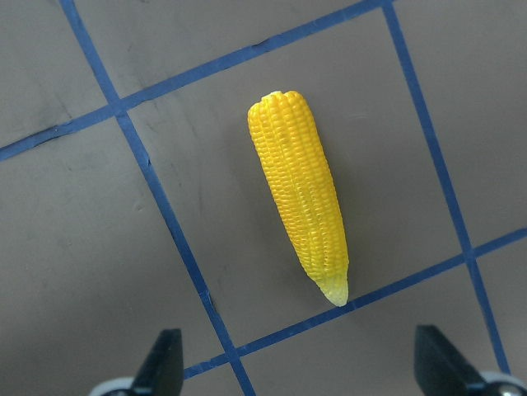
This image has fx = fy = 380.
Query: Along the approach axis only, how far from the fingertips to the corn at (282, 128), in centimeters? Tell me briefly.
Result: About 13.1 centimeters, forward only.
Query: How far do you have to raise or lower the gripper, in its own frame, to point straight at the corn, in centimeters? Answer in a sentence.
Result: Offset is 9.7 centimeters up.
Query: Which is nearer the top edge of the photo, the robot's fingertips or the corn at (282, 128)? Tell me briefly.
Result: The corn at (282, 128) is nearer the top of the photo than the robot's fingertips.
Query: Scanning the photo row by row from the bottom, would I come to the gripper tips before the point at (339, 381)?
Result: No.
